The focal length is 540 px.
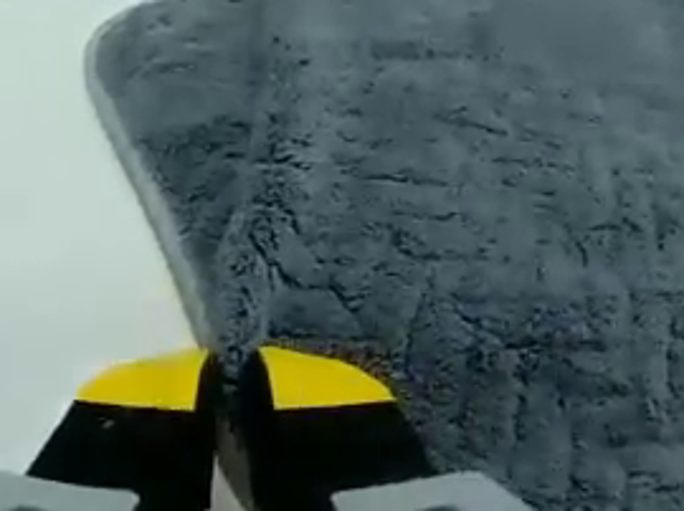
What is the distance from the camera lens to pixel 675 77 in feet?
0.74

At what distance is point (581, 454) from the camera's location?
0.380ft

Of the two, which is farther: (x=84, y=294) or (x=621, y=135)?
(x=621, y=135)

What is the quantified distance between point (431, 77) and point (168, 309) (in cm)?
13.6

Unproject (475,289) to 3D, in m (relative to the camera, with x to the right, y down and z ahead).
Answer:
(0.037, 0.011, 0.145)

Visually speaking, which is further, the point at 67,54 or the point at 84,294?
the point at 67,54

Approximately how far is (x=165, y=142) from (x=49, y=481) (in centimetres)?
13.7

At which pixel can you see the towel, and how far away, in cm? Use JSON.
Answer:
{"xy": [523, 142], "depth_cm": 18.4}

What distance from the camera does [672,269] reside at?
15.1cm

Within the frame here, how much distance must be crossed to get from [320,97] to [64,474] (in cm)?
15.8

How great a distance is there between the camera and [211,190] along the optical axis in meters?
0.16

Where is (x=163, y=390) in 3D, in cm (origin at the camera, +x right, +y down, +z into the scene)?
(-3.2, 2.7, 9.5)

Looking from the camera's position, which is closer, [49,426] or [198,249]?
[49,426]

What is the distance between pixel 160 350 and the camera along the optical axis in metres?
0.13

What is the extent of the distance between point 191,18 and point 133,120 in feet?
0.24

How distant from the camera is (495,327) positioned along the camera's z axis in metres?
0.14

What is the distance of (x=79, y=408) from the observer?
0.279 ft

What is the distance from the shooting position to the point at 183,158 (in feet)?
0.56
